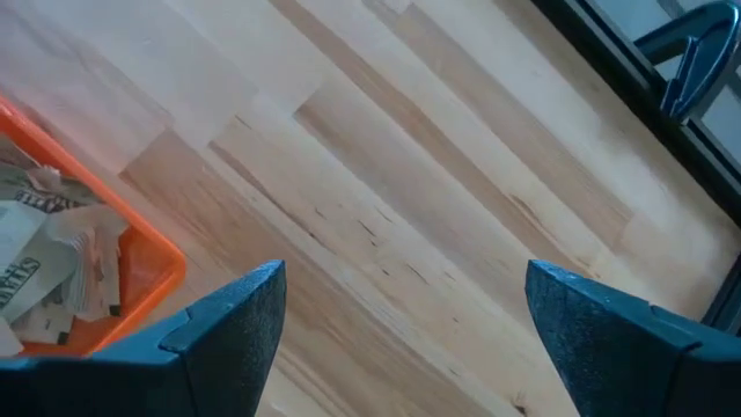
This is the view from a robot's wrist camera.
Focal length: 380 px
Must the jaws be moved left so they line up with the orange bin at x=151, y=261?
Yes.
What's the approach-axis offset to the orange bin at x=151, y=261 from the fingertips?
~8.4 cm.
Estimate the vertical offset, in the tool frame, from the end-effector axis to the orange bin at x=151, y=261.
Down: 4.1 cm.
